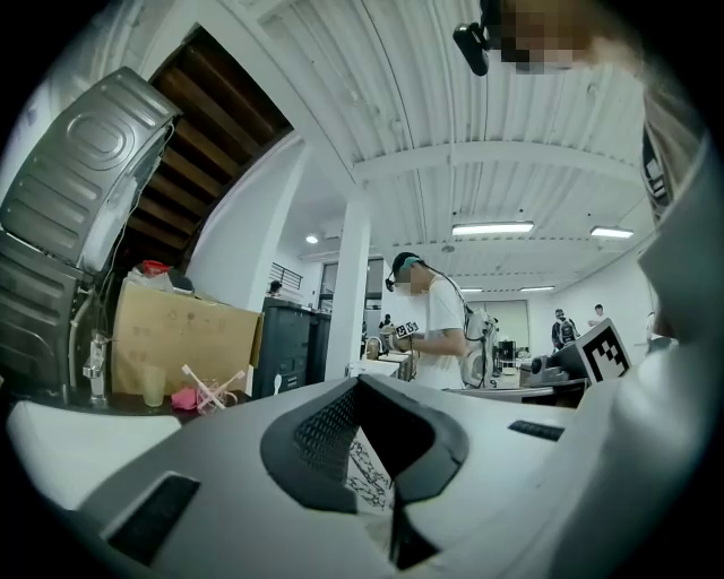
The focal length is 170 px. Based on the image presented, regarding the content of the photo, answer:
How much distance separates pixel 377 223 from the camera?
2400 mm

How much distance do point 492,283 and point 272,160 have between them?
4.97 metres

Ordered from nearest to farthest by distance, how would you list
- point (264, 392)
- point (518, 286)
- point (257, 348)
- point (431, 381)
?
point (257, 348) → point (431, 381) → point (264, 392) → point (518, 286)

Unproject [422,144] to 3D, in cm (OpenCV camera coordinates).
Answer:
(58.2, -140.0, 128.5)

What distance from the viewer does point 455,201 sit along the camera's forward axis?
6.333ft

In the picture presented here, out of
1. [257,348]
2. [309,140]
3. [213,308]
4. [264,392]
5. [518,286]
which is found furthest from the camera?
[518,286]

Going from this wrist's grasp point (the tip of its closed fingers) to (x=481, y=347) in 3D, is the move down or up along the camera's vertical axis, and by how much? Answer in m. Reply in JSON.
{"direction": "down", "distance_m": 0.248}

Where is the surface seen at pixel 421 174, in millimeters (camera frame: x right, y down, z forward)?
(669, -1297, 1640)

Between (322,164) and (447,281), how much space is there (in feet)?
4.90

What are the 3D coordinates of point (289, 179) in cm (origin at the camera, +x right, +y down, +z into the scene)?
(-50.9, -78.2, 102.3)

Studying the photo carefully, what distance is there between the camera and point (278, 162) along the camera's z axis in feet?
4.04

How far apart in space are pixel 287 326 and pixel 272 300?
235 mm

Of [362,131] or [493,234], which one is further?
[493,234]

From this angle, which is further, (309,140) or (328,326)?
(328,326)

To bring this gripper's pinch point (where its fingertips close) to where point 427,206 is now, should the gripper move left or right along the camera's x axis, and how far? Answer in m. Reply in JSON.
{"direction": "right", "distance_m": 0.884}

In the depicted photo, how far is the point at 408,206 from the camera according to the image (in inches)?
85.05

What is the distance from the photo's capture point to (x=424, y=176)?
166.2 cm

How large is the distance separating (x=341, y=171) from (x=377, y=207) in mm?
867

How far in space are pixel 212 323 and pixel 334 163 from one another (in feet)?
5.23

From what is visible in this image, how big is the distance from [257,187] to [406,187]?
63.62 inches

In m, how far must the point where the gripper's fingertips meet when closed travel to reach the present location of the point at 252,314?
0.71

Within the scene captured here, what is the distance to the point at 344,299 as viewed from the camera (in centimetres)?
155.4

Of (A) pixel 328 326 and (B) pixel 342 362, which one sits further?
(A) pixel 328 326

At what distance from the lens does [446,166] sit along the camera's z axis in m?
1.47

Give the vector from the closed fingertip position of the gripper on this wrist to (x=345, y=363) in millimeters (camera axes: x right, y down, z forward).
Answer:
(-144, 576, 1283)

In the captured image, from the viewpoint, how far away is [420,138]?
1229 mm

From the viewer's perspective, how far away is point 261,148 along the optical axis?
1149 millimetres
